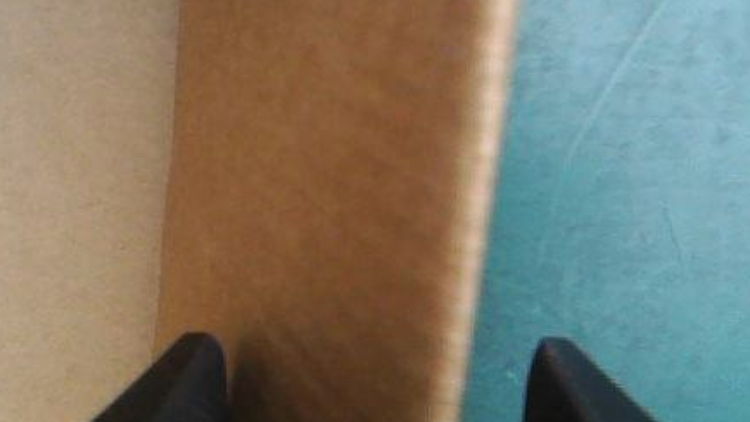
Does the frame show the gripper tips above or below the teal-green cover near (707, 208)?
below
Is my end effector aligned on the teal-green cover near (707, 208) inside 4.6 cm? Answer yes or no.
no
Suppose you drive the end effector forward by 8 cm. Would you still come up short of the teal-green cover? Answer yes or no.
no
